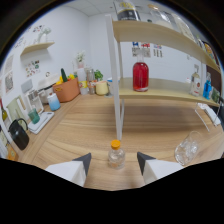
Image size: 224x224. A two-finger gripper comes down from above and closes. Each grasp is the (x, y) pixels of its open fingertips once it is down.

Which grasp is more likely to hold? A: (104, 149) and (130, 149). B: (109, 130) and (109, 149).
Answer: A

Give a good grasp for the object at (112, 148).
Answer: [[105, 156], [130, 150]]

